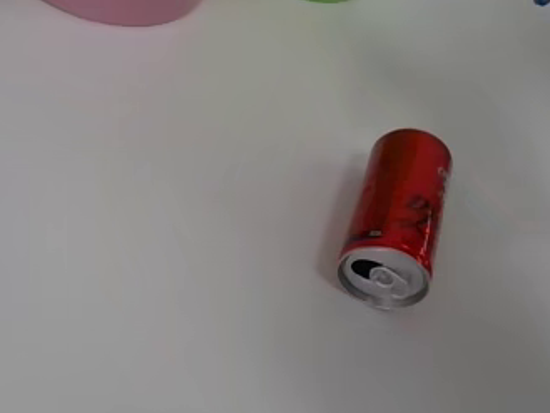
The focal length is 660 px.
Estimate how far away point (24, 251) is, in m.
0.291
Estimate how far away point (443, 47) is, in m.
0.542
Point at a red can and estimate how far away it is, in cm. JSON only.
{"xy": [392, 241], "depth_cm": 32.7}
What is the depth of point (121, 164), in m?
0.343
